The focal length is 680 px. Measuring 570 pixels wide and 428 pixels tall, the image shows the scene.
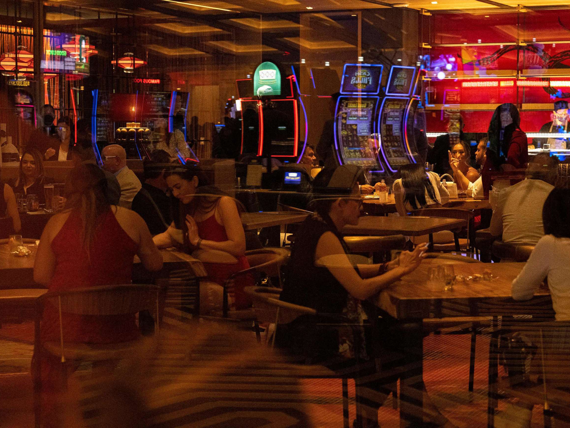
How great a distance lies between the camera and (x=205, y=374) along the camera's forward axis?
2.05 m

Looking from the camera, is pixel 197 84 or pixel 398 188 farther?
pixel 197 84

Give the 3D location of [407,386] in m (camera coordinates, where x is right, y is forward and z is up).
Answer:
(0.40, 2.25, -0.57)

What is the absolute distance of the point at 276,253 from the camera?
320 cm

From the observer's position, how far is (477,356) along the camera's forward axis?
315 cm

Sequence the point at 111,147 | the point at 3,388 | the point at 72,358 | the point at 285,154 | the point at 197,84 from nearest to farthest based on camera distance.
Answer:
the point at 72,358 → the point at 3,388 → the point at 111,147 → the point at 285,154 → the point at 197,84

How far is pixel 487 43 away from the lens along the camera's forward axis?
925 centimetres

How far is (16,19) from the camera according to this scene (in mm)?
9887

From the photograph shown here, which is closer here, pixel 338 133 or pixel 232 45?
pixel 338 133

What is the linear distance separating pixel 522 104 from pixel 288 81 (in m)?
3.08

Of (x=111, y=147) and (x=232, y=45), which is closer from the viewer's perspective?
(x=111, y=147)

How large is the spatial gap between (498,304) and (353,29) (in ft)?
31.7

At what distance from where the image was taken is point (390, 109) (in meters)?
8.97

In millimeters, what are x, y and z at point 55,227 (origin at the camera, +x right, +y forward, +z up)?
(-773, 2284, -46)

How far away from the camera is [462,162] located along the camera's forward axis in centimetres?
610

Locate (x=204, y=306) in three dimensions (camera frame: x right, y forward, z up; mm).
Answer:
(-343, 2914, -395)

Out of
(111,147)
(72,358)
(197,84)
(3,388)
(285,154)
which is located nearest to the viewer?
(72,358)

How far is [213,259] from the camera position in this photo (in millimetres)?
2993

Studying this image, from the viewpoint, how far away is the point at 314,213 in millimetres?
2381

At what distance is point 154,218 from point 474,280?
1839 millimetres

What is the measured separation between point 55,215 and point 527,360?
159cm

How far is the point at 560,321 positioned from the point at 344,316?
0.66 m

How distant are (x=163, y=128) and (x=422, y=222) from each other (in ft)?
22.7
